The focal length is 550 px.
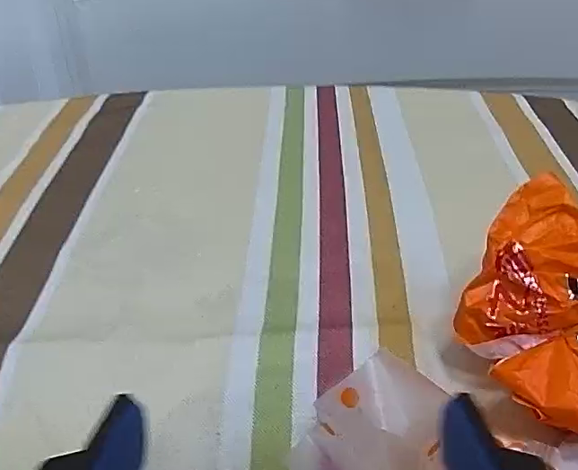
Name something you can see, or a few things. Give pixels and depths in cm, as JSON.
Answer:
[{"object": "striped tablecloth", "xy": [26, 270], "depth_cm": 22.9}]

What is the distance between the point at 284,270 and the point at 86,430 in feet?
0.325

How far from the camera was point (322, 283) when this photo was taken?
0.703ft

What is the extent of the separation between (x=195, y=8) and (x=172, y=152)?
8.08 inches

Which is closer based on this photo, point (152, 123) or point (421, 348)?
point (421, 348)

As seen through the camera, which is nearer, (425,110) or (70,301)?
(70,301)

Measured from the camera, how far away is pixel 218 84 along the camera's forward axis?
1.604 ft

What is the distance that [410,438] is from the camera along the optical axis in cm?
11.3

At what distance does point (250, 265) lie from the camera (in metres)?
0.225

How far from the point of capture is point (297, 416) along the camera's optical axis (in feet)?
0.550

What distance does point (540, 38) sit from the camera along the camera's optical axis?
50.2 cm

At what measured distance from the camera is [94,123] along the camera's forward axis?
34.0cm

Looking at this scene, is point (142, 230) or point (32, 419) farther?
point (142, 230)

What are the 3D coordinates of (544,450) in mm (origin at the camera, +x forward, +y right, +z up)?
(149, 79, -66)

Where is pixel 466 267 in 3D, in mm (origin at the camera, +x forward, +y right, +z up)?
(217, 72, -13)

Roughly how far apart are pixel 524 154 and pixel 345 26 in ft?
0.805

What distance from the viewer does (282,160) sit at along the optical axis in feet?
0.945

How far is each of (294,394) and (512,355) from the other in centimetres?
7.0
